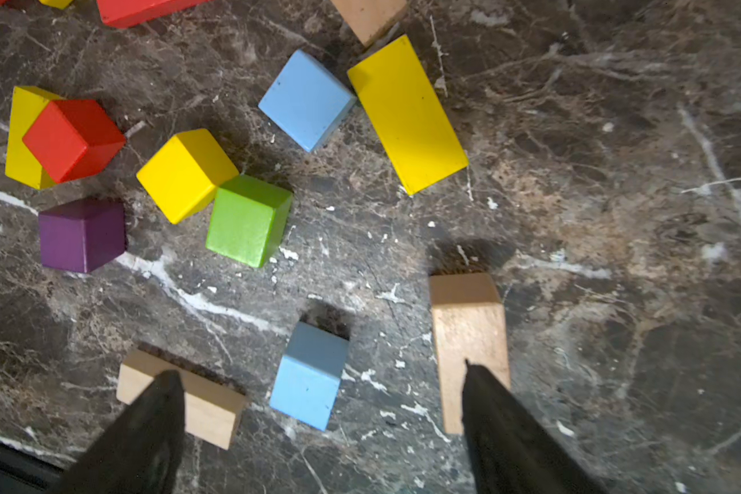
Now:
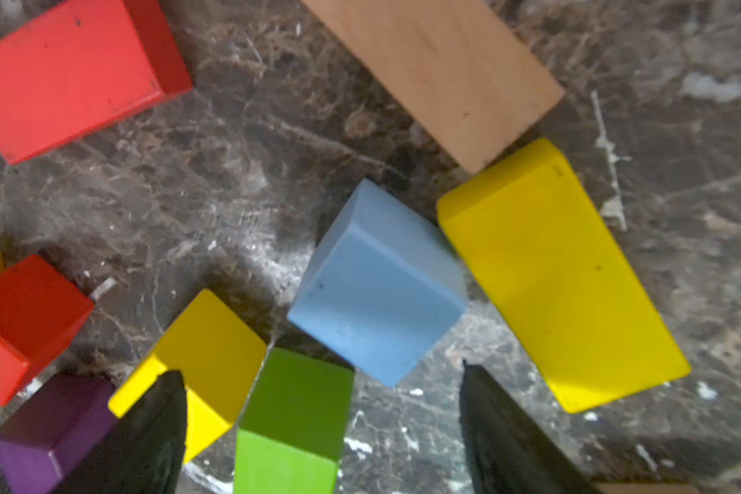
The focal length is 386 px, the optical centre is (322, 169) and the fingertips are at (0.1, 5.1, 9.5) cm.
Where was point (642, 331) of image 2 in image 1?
[443, 137]
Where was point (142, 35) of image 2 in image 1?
out of view
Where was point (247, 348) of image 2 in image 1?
[226, 164]
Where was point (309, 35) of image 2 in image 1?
out of view
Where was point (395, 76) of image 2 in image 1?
out of view
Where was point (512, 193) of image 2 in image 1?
[381, 55]
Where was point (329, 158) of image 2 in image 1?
[294, 44]
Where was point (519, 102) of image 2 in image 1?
[386, 4]
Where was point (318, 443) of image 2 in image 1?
[264, 201]
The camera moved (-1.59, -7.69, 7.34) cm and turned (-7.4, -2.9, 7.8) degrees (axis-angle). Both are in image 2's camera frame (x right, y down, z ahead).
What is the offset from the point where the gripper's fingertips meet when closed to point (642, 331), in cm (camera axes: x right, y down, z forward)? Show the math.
In image 1: (443, 137)
Lens distortion: small
With the camera's turn undone = (443, 137) rotated by (7.4, 2.9, -7.8) degrees = (459, 67)
Parallax in y = 67 − 331 = -264 px
Pixels from centre = 67 − 169 = -102 px
Depth = (focal length × move down − pixels from centre × move ahead) / parallax = (386 × (-7.69) − (-102) × 7.34) / (-264) = (-2968.34 − (-748.68)) / (-264) = -2219.66 / (-264) = 8.4 cm
Right of the camera ≈ 7.0 cm
Down from the camera ≈ 3.3 cm
From the fingertips = (right, down, depth) − fingertips = (7.0, 3.3, 8.4) − (0.1, 5.1, 9.5) = (6.9, -1.8, -1.1) cm
Between the fingers? no
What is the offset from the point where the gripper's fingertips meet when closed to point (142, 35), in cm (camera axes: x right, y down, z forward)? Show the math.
In image 1: out of view, so can't triangulate
Depth by eye ≈ 9.5 cm
Right of the camera ≈ -4.5 cm
Down from the camera ≈ -3.1 cm
From the fingertips = (right, down, depth) − fingertips = (-4.5, -3.1, 9.5) − (0.1, 5.1, 9.5) = (-4.6, -8.2, 0.0) cm
Between the fingers? no
